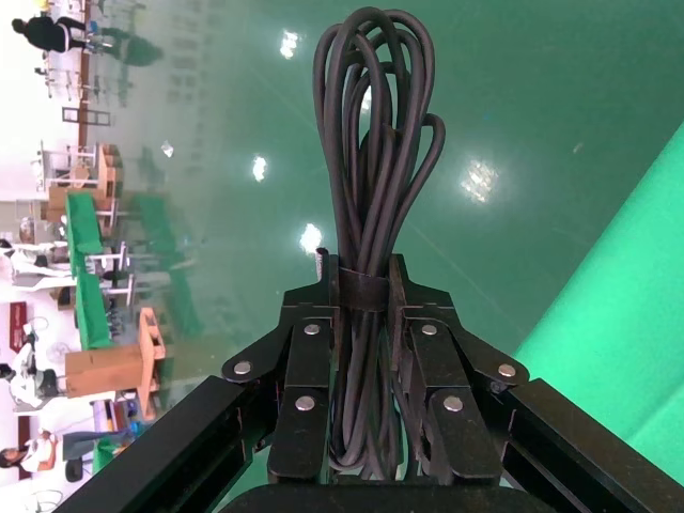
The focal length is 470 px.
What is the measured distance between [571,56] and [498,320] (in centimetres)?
26.8

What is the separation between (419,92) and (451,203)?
1.385 feet

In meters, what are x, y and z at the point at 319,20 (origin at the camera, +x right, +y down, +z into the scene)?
(-0.038, -0.390, 0.770)

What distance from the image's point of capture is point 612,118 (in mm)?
397

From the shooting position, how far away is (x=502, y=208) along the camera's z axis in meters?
0.50

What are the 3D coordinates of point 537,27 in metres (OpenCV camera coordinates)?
(0.186, -0.219, 0.445)

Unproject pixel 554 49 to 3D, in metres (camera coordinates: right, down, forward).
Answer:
(0.197, -0.193, 0.434)

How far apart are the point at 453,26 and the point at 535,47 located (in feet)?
0.38

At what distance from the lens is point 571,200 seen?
434mm

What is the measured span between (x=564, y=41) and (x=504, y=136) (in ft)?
0.33

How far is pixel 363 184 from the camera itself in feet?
0.53

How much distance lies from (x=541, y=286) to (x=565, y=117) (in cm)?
16.4

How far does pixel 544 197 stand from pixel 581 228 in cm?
4.9

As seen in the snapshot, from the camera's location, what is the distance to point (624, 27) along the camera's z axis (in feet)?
1.25

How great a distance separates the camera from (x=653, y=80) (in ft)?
1.21

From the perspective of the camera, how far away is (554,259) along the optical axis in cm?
45.3

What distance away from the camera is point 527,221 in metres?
0.47

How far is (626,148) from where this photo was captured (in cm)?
39.0
